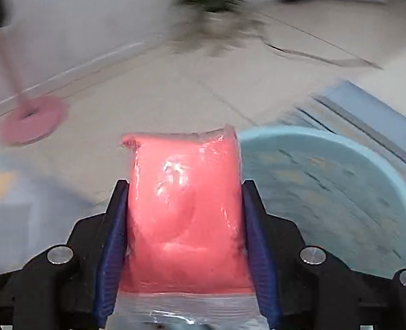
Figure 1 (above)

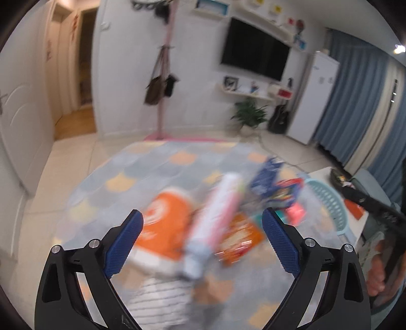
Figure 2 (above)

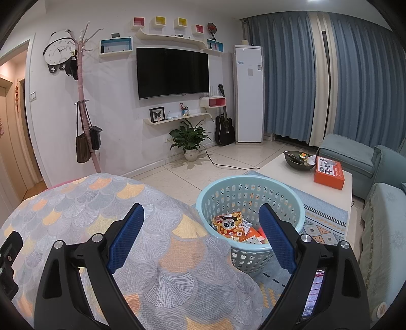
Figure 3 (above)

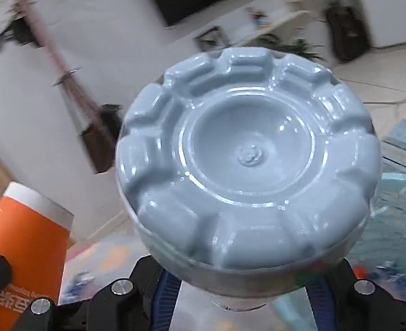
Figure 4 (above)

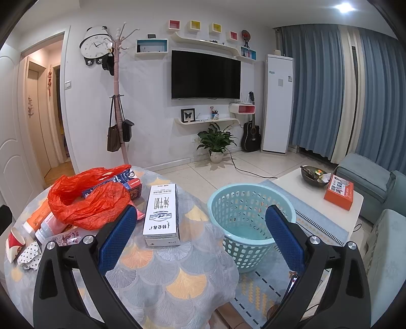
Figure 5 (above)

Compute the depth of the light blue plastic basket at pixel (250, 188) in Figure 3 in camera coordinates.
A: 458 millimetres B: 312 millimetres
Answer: A: 458 millimetres
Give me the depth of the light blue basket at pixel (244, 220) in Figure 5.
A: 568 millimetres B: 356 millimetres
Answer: A: 568 millimetres
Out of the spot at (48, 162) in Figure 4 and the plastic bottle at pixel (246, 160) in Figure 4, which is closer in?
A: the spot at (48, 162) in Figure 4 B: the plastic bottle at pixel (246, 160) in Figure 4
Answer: B: the plastic bottle at pixel (246, 160) in Figure 4
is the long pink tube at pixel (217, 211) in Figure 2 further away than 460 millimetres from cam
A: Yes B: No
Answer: B: No
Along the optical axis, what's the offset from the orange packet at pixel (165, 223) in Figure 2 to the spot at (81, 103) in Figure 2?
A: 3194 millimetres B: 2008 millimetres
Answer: B: 2008 millimetres
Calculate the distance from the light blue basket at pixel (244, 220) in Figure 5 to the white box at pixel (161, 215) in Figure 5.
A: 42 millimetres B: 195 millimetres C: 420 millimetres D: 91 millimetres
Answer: C: 420 millimetres
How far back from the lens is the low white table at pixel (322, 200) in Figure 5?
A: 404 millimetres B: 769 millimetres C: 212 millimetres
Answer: B: 769 millimetres
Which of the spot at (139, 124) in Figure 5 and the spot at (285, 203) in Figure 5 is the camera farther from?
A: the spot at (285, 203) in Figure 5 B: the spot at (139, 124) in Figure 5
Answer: B: the spot at (139, 124) in Figure 5
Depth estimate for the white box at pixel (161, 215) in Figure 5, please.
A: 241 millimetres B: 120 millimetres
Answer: A: 241 millimetres
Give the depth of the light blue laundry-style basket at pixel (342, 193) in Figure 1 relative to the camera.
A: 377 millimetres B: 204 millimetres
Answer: A: 377 millimetres
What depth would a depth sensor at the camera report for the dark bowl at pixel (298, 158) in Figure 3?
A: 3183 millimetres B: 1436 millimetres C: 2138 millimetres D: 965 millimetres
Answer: D: 965 millimetres
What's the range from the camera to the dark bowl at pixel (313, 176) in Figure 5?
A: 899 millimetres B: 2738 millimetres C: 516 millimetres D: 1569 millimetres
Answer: A: 899 millimetres
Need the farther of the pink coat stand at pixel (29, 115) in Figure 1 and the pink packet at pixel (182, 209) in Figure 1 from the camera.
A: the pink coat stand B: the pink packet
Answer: A: the pink coat stand
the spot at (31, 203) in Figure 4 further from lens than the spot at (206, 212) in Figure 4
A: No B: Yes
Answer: B: Yes
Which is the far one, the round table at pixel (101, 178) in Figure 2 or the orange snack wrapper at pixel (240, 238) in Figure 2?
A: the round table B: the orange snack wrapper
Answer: A: the round table
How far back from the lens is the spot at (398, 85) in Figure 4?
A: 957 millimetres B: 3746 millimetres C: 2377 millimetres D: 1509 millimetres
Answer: D: 1509 millimetres
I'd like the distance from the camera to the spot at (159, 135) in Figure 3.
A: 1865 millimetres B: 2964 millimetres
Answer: A: 1865 millimetres
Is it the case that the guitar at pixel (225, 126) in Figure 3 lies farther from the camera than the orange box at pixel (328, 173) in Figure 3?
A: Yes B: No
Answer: A: Yes
